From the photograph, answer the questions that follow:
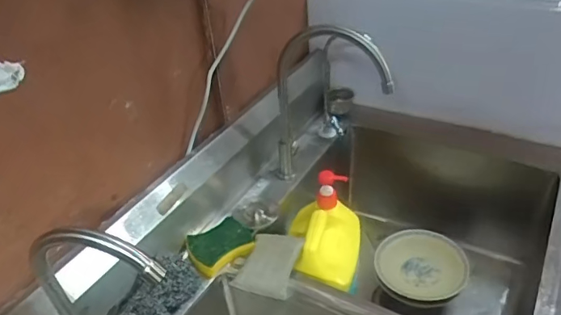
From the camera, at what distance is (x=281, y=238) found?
0.771 metres

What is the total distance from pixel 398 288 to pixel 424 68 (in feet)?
2.116

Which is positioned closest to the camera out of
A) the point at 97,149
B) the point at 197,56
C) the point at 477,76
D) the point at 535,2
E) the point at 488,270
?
the point at 97,149

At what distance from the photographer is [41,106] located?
616 millimetres

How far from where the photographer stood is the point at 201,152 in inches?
31.39

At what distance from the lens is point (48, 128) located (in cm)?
63.1

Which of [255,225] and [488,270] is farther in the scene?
[488,270]

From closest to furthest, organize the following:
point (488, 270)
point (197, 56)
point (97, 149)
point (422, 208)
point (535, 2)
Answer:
point (97, 149), point (197, 56), point (535, 2), point (488, 270), point (422, 208)

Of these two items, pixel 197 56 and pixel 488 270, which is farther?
pixel 488 270

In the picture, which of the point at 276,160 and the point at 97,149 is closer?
the point at 97,149

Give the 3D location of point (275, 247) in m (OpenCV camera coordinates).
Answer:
(-0.009, 0.147, 0.760)

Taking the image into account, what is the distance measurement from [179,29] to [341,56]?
0.463 metres

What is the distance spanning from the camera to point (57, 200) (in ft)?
2.145

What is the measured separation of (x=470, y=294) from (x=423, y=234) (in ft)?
0.526

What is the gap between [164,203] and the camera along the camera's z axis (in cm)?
74.6

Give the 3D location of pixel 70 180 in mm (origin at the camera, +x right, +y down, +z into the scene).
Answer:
(-299, 33, 667)

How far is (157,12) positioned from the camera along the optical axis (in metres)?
0.709

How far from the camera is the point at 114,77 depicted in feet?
2.263

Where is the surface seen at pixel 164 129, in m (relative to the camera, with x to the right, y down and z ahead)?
(-0.192, -0.046, 0.775)

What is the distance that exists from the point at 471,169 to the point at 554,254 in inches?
11.97

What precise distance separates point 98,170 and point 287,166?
38.7cm

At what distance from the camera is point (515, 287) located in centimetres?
101.7

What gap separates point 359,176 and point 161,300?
0.639 metres
